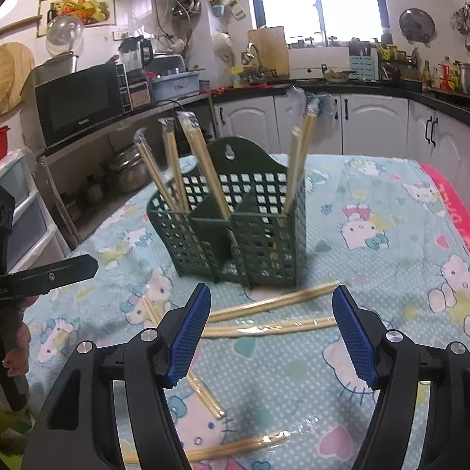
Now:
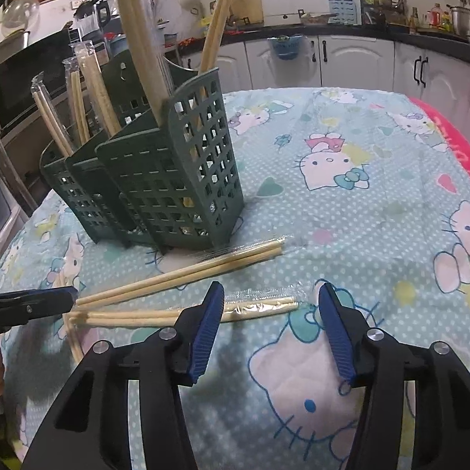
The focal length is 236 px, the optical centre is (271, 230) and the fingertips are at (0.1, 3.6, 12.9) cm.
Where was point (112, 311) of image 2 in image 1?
[214, 326]
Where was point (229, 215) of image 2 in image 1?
[301, 265]
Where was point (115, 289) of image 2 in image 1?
[218, 311]
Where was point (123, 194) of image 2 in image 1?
[236, 246]
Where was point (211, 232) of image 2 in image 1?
[296, 277]
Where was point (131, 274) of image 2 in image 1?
[226, 302]
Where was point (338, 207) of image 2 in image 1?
[369, 262]
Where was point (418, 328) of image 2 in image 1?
[418, 332]
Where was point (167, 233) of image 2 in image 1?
[260, 275]
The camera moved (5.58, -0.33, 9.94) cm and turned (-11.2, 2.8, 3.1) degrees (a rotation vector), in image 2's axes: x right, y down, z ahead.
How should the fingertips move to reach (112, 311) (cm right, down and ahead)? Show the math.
Match in image 1: (214, 326)
Lens distortion: too large to triangulate
Depth by eye ≈ 14.7 cm
Right of the camera ≈ -12.6 cm
Down from the camera ≈ 6.4 cm
From the fingertips = (right, down, depth) - fingertips = (-12.6, 6.4, 14.7) - (0.1, 3.6, 12.9) = (-12.7, 2.8, 1.8) cm
Would closing now pinch that exact spot? no
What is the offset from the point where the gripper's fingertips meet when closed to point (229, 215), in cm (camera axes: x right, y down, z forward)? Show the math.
Match in image 1: (301, 265)
Lens distortion: small
Corrected for the turn = (301, 265) rotated by (11.2, -2.8, -3.1) degrees = (290, 217)
Parallax in x = 290 - 229 = 61 px
Pixels from centre = 290 - 271 = 19 px
Depth = (focal length · move right - pixels from centre · move ahead) / parallax = (236 · 5.58 - 19 · 9.94) / 61 = (1316.88 - 188.86) / 61 = 1128.02 / 61 = 18.5 cm
Right of the camera = (x - centre x) · depth / focal length = (229 - 271) · 18.5 / 236 = -3.3 cm
Down from the camera = (y - centre y) · depth / focal length = (215 - 230) · 18.5 / 236 = -1.2 cm
From the fingertips = (right, down, depth) - fingertips = (-3.3, -1.2, 18.5) - (0.1, 3.6, 12.9) = (-3.4, -4.8, 5.6) cm
Would closing now pinch that exact spot? no
